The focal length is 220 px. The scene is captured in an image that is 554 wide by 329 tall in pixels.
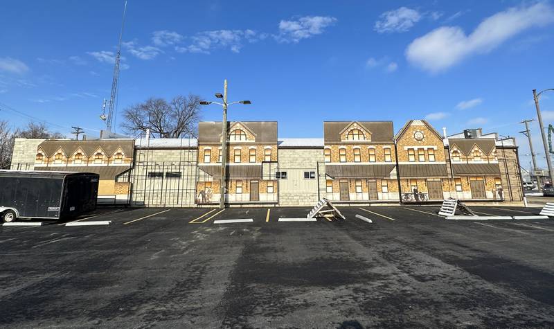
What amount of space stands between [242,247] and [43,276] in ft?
17.9

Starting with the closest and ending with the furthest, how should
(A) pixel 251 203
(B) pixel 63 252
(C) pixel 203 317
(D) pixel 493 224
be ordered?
(C) pixel 203 317, (B) pixel 63 252, (D) pixel 493 224, (A) pixel 251 203

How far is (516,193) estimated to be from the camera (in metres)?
26.2

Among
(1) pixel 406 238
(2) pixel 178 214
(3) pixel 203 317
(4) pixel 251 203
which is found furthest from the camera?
(4) pixel 251 203

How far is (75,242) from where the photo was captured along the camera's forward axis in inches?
365

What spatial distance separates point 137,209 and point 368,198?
24501mm

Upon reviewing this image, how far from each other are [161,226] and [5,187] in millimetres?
11294

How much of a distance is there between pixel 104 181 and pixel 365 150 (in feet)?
98.2

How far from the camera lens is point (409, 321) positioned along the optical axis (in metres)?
3.63

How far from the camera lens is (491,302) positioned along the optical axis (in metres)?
4.25

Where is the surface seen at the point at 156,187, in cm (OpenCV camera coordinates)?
(-1355, 258, 2489)

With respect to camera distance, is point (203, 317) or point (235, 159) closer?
point (203, 317)

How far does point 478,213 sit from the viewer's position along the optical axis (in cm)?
1702

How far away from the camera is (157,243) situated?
9023mm

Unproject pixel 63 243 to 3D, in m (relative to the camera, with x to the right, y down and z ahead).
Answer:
(-8.76, 3.24, 9.05)

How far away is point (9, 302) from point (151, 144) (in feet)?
82.4

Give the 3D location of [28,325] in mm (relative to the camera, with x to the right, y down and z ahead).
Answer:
(-4089, 2639, 3625)

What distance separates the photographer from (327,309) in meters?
4.04

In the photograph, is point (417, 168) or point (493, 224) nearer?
point (493, 224)

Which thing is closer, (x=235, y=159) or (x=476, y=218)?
(x=476, y=218)

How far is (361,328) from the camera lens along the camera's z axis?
135 inches

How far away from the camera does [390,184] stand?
25.7 metres

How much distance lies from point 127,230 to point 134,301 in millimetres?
8957
